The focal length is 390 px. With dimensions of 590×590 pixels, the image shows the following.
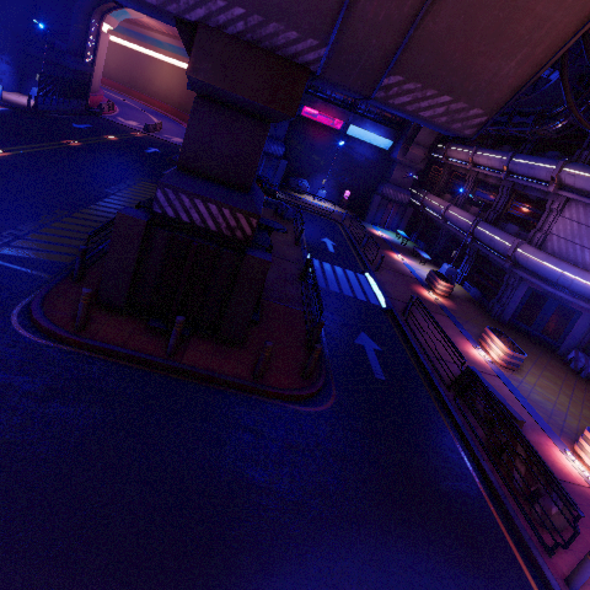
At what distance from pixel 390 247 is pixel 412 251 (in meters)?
2.92

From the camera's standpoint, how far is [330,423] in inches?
400

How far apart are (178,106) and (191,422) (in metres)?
65.5

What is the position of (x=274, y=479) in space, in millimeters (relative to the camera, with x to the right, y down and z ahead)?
(-383, 3581, 8140)

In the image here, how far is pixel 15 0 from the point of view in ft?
94.6

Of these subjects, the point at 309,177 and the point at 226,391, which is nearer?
the point at 226,391

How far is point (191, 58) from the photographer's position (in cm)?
868

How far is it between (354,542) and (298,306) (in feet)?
28.0

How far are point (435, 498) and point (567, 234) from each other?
56.6 ft

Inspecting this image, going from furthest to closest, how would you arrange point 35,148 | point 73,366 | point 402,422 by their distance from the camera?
point 35,148
point 402,422
point 73,366

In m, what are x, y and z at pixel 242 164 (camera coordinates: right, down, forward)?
(-1.37, -3.48, 10.13)

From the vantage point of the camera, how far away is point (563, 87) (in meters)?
9.49

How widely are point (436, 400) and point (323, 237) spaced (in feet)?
51.6

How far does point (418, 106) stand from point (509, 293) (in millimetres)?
16798

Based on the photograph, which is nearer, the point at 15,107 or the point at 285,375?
the point at 285,375

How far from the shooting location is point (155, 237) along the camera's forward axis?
1011 centimetres

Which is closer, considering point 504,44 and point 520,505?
point 504,44

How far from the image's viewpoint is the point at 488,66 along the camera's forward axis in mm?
7841

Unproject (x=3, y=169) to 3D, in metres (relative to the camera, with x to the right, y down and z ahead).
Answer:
(-12.87, -5.62, 17.31)

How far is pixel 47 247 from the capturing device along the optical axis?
12.8 m

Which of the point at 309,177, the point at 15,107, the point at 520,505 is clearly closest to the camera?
the point at 520,505

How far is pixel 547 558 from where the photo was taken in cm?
855

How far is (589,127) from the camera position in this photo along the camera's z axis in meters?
9.88
